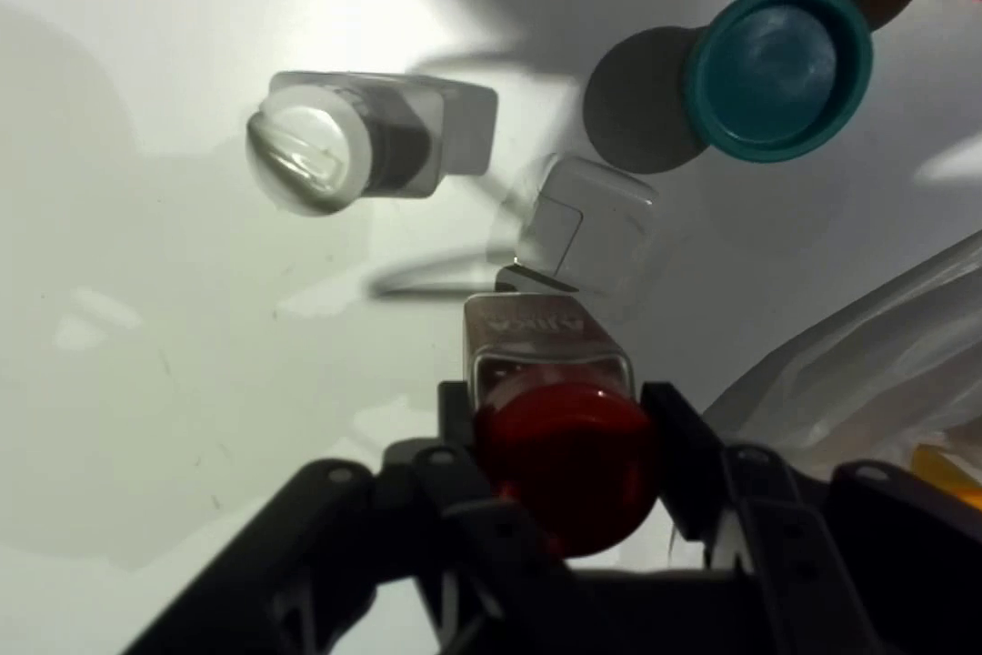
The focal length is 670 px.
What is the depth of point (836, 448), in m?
0.255
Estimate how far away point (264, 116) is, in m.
0.157
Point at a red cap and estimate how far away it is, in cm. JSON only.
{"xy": [568, 453], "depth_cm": 14.7}
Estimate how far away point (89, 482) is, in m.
0.358
